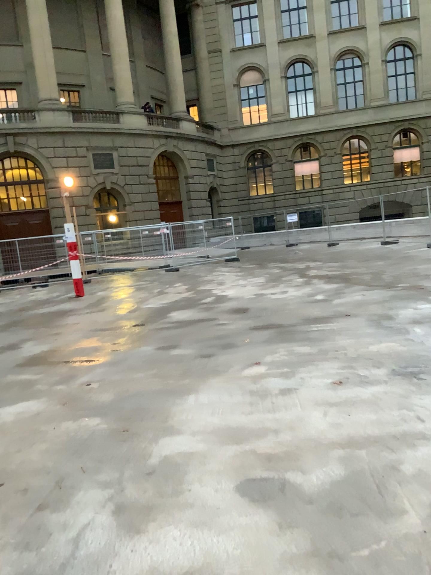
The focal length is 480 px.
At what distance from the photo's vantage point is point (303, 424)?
297 cm

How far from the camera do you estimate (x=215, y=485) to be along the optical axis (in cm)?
237

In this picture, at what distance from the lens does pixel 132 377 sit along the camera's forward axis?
4.41 metres

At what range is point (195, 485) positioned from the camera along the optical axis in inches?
94.2

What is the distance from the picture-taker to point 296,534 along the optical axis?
1.94 m

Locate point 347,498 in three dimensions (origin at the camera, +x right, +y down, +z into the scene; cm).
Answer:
(60, 98, 214)

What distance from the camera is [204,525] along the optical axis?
6.79 feet

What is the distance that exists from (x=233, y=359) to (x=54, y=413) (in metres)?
1.79

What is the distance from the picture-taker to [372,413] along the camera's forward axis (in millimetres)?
3016

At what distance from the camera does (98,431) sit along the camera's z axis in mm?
3188

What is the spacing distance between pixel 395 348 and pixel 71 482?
10.4 ft

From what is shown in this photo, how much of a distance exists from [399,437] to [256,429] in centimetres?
84

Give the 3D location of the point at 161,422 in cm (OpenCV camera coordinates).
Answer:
(-36, 96, 325)

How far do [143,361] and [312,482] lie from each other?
2897mm

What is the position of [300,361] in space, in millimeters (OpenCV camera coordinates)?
(795, 740, 4398)

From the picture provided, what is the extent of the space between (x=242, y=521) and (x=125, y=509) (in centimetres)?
57

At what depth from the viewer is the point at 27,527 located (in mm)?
2199
